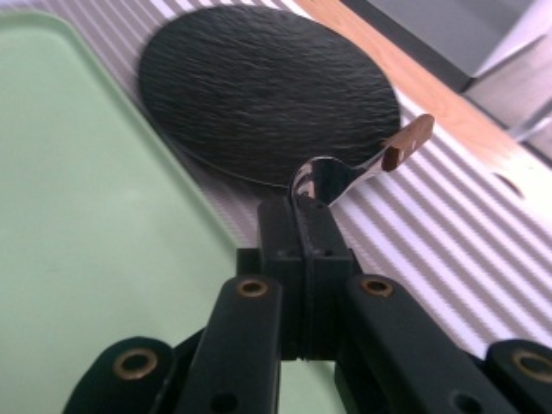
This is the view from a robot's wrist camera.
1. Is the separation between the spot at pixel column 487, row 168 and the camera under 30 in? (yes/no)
yes
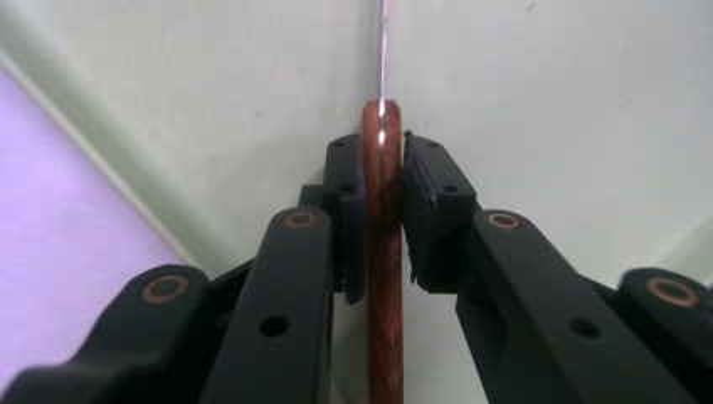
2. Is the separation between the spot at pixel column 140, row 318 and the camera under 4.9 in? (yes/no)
yes
